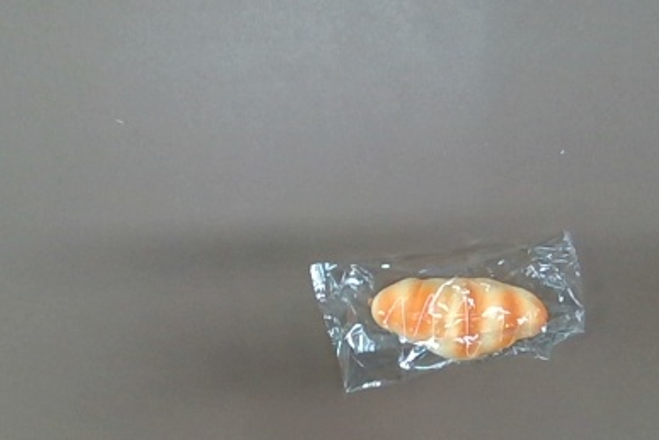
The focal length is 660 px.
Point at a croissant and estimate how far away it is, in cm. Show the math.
Pixel: (467, 319)
Endpoints: (375, 318), (547, 318)
Size in pixels = 547 - 375 = 172 px
Physical size ≈ 13.1 cm
Distance = focal length * physical size / size in pixels = 660 * 13.1 / 172 = 50.3 cm
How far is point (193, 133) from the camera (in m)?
0.500
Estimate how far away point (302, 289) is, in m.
0.525
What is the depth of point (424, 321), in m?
0.497
